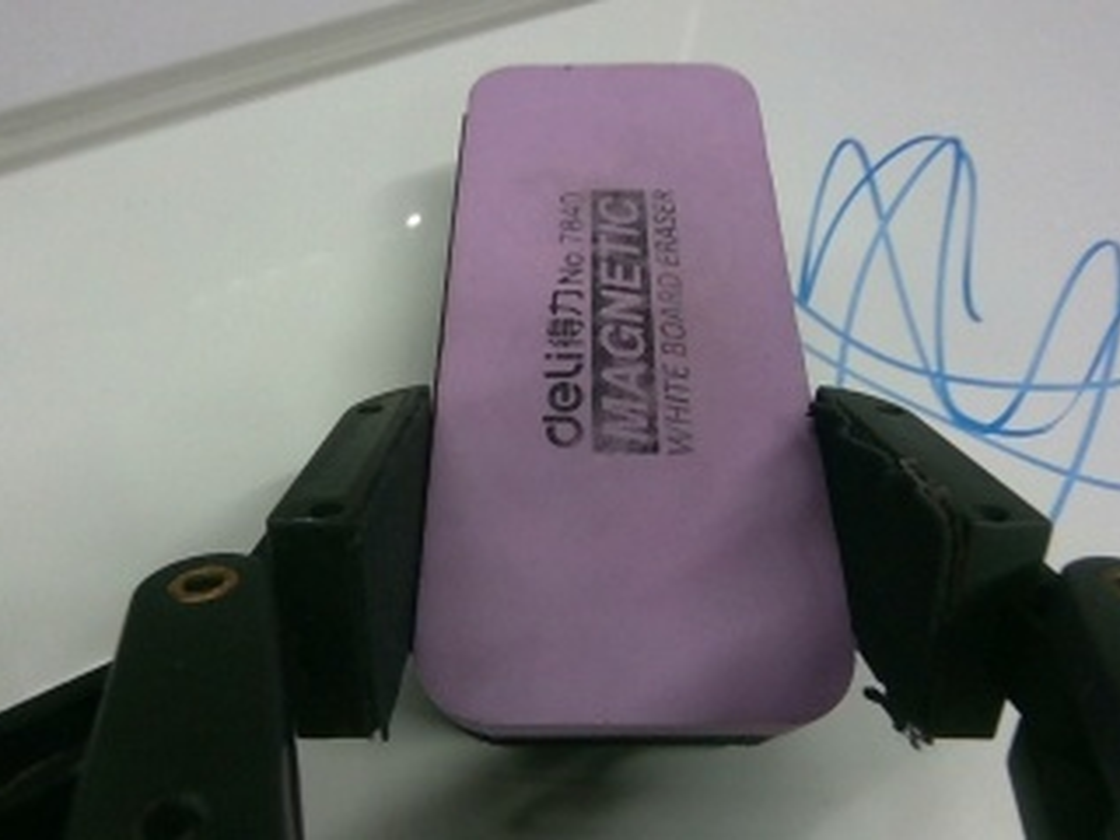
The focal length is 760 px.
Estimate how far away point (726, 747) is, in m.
0.110
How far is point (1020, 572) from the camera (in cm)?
6.8
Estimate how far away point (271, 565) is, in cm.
6.9
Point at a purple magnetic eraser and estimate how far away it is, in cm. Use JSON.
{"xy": [635, 610], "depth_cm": 8.2}
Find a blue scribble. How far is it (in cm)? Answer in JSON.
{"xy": [908, 183], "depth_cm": 17.0}
